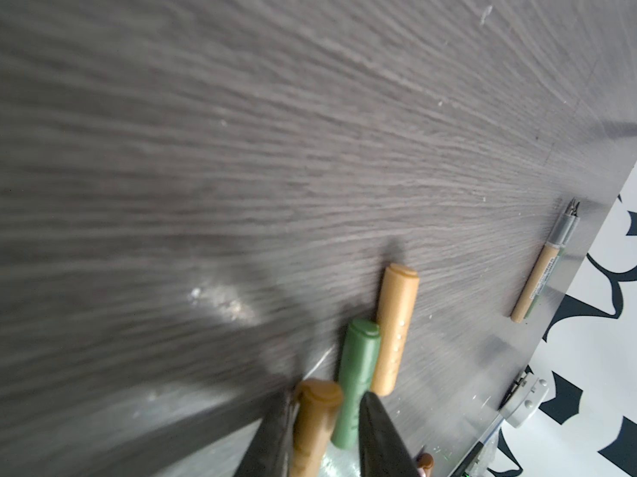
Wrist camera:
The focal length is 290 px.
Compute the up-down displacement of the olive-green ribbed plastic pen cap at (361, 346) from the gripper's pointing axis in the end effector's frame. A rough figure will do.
14 mm up
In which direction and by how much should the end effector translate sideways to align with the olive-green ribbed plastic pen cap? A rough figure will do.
14 mm right
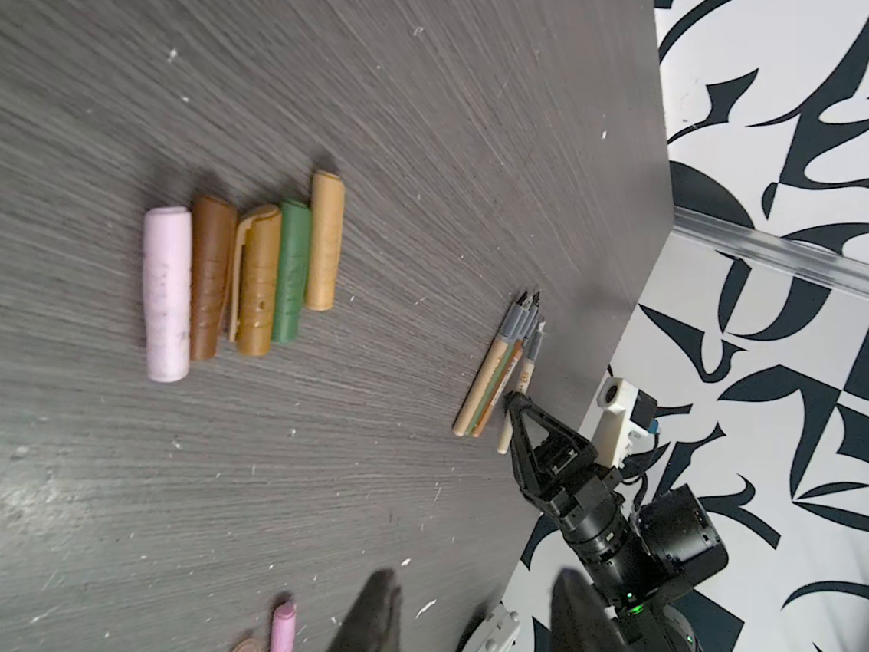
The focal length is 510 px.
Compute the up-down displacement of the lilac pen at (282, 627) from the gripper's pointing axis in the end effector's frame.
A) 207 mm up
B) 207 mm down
B
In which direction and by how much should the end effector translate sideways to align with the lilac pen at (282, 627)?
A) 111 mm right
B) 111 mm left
B
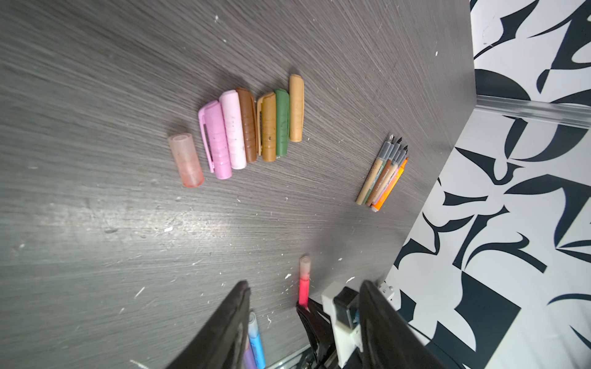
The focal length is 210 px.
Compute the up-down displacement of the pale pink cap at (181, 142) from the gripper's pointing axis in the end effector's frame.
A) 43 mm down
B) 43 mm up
B
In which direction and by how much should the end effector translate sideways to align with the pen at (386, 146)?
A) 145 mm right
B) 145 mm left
A
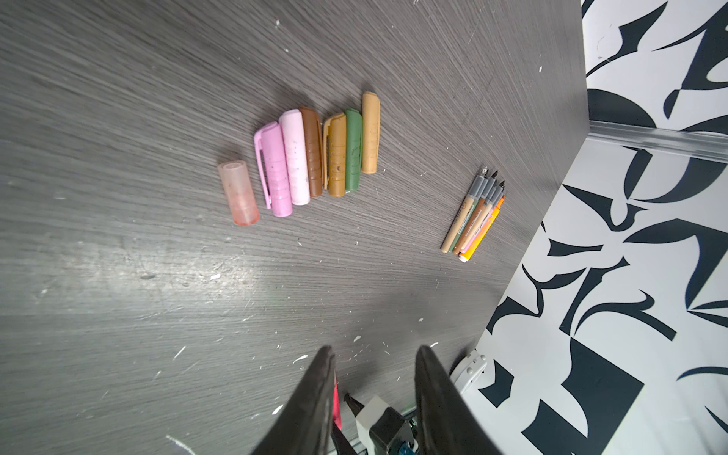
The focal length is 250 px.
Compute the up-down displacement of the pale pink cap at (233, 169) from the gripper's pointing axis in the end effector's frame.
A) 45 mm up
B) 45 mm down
A
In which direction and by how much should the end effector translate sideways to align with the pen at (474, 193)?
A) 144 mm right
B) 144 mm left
A
